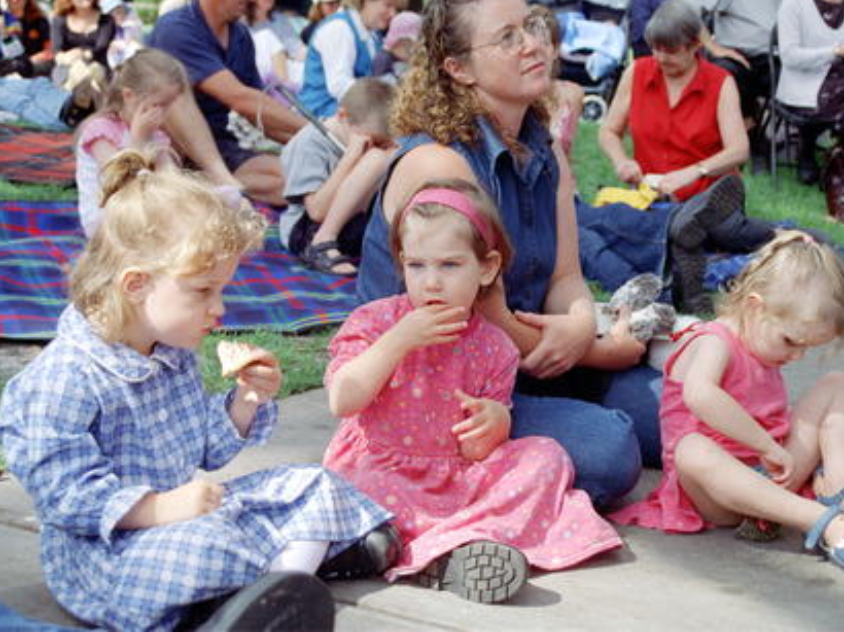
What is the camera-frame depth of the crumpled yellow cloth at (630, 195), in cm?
652.7
